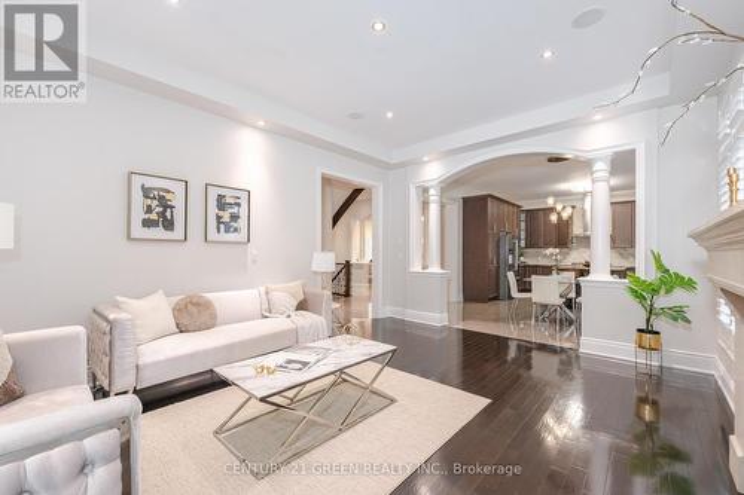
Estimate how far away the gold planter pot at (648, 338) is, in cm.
324.2
